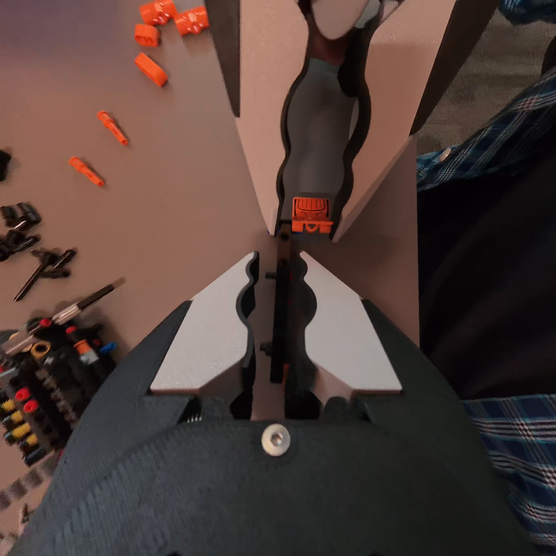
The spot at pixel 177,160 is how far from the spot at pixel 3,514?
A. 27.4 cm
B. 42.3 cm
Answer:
A
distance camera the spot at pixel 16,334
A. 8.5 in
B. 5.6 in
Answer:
B
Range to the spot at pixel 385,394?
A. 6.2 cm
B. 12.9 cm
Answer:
A
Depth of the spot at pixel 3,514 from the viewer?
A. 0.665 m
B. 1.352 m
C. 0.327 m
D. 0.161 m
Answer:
D
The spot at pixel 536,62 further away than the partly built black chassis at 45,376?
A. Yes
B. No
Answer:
A
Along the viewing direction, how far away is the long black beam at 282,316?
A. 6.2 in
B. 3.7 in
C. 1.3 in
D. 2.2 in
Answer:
A
